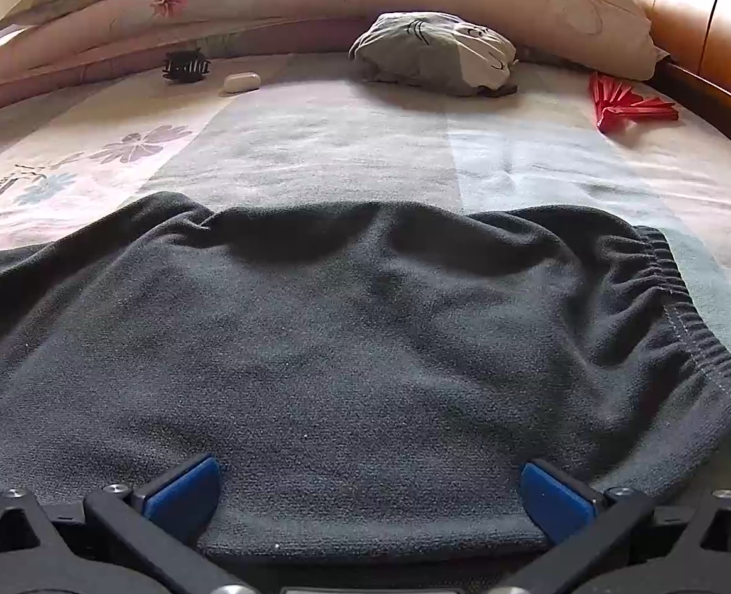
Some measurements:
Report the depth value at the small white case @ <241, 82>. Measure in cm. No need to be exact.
About 55cm from the camera.

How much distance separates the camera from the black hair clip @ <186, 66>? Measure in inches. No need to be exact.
The black hair clip @ <186, 66> sits about 25in away.

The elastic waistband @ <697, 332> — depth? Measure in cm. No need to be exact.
The depth is 16cm.

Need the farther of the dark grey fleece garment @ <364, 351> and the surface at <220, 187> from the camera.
Farther: the surface at <220, 187>

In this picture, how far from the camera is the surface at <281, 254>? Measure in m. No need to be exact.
Roughly 0.23m.

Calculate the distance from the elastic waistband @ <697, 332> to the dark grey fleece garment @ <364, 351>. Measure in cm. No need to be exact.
Somewhere around 14cm.

